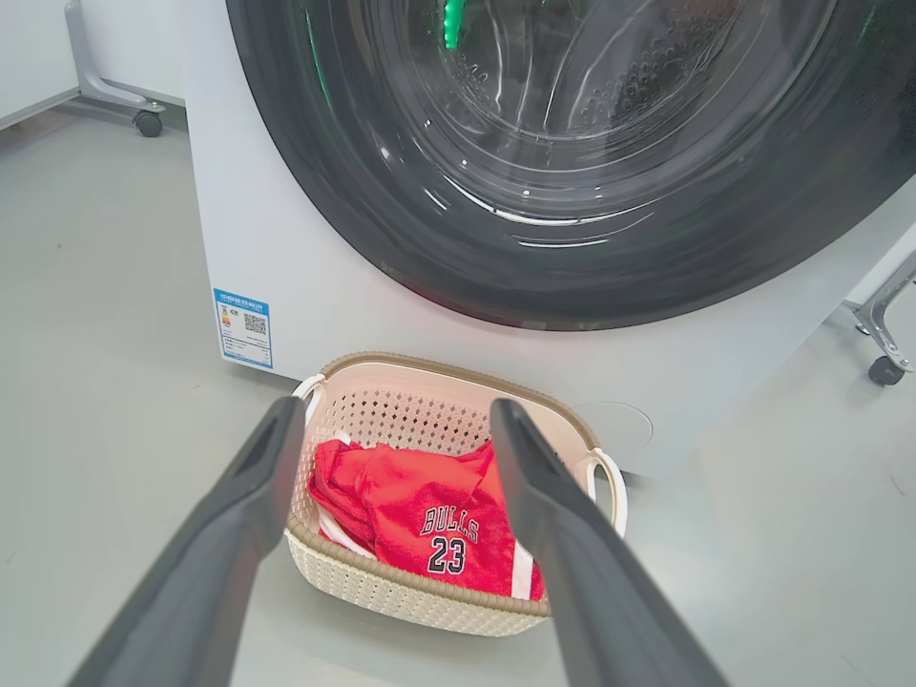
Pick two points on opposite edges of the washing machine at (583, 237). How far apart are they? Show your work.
Physical size ≈ 58.2 cm
Edge pixels: (203, 237), (898, 237)
Apparent size = 898 - 203 = 695 px
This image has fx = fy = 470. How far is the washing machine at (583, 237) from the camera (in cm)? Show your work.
Depth = focal length * physical size / apparent size = 470 * 58.2 / 695 = 39.4 cm
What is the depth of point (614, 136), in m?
0.355
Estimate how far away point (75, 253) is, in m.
0.599
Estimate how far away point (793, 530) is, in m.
0.553
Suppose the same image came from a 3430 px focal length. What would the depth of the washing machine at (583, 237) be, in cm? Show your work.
Depth = focal length * physical size / apparent size = 3430 * 58.2 / 695 = 287.2 cm
